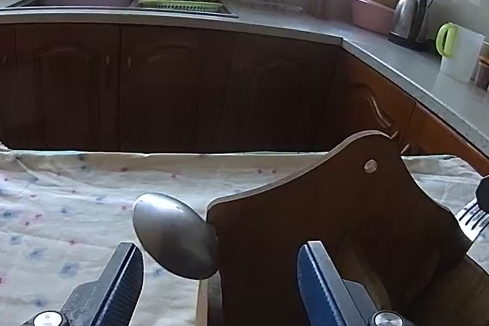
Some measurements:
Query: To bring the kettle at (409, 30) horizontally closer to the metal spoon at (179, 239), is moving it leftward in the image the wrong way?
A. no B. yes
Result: A. no
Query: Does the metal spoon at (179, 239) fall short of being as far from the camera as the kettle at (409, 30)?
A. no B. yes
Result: B. yes
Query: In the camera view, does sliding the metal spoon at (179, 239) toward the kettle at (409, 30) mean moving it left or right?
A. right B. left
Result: A. right
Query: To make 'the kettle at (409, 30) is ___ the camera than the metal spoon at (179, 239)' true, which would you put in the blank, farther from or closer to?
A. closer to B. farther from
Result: B. farther from
